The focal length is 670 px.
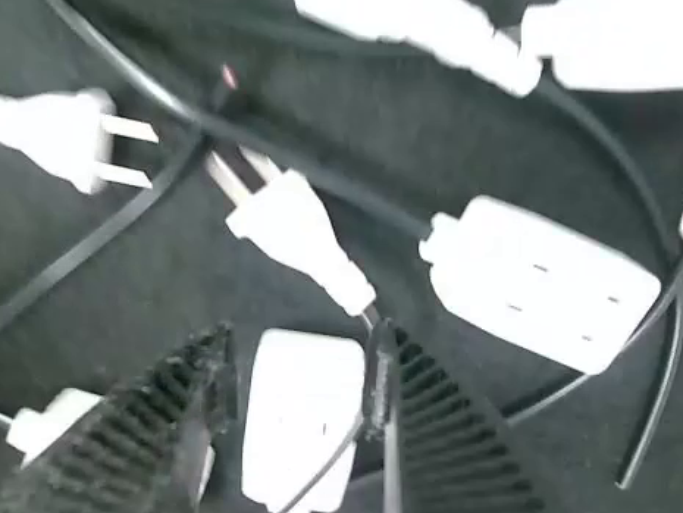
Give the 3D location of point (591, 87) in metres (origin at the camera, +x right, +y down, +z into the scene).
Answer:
(0.056, -0.038, 0.157)

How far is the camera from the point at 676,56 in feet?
0.48

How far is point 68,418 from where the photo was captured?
0.625 ft

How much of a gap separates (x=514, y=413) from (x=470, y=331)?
31 mm

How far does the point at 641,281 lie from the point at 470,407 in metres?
0.08

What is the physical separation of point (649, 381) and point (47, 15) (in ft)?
0.63

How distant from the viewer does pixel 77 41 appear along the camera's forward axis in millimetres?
162

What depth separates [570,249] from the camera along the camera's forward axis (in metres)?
0.16

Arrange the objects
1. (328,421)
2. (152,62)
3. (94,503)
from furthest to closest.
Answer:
(328,421), (152,62), (94,503)

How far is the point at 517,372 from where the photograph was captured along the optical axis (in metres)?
0.20

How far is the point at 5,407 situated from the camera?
20.2 cm

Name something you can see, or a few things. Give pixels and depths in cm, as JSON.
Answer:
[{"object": "white socket", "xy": [297, 421], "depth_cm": 18.3}, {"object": "loose plug", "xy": [291, 224], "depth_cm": 16.3}]

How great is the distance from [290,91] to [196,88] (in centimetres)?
2.4

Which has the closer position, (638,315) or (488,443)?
(488,443)

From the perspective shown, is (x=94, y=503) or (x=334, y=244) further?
(x=334, y=244)

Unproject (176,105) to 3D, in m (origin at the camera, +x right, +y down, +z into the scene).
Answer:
(-0.040, -0.037, 0.160)

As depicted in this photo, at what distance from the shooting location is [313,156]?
17.3 cm

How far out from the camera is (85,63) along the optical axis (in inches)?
6.44
